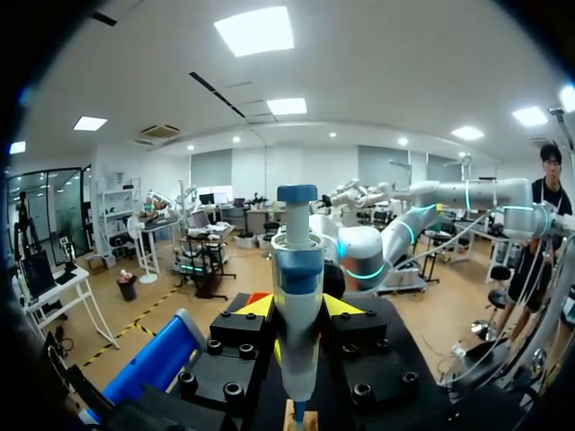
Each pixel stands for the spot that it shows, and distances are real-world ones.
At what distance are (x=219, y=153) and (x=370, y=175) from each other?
4.576m

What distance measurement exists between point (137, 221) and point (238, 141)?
130.99 inches

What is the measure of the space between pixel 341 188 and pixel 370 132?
7.105 feet

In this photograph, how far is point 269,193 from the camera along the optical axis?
538.0cm

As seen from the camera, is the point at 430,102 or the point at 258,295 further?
the point at 430,102

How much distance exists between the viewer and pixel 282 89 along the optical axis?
2122 millimetres

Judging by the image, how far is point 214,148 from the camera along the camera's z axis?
16.359 feet

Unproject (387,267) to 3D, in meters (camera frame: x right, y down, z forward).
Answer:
(0.242, 0.113, 0.459)

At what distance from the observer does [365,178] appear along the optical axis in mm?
5077

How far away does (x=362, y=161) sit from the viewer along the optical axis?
5.009 m

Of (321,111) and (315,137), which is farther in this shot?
(315,137)

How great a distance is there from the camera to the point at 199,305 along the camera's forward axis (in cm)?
179.4

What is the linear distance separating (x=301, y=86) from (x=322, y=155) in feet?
10.135

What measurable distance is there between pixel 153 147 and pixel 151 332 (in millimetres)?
4446

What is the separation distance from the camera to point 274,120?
3413mm

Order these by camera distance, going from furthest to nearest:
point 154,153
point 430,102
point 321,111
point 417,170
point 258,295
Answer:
1. point 417,170
2. point 154,153
3. point 321,111
4. point 430,102
5. point 258,295

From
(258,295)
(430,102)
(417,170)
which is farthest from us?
(417,170)

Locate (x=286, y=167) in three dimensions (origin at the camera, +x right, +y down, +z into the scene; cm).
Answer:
(-29.6, -158.7, 513.1)

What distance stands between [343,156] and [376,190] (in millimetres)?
3776

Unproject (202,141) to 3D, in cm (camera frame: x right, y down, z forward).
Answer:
(-233.0, -206.1, 398.5)

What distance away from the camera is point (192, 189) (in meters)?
3.086

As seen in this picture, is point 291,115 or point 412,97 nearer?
point 412,97

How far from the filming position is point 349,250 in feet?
1.372
